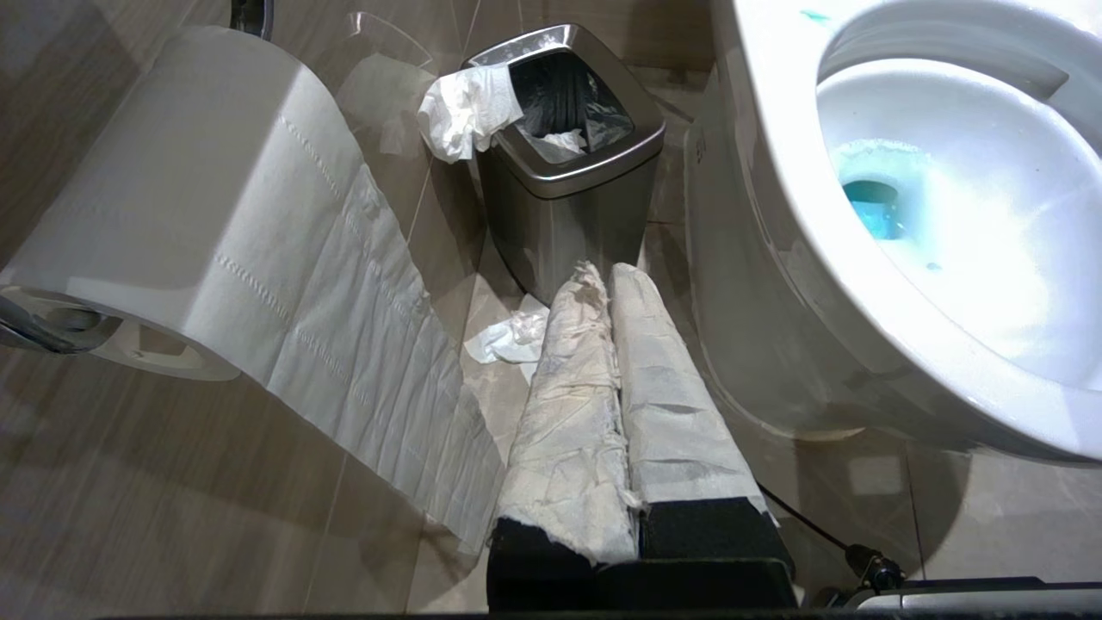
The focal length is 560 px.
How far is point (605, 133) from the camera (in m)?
0.70
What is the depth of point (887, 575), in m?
0.49
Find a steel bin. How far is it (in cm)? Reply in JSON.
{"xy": [564, 172], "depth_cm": 58.1}
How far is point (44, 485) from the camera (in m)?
0.20
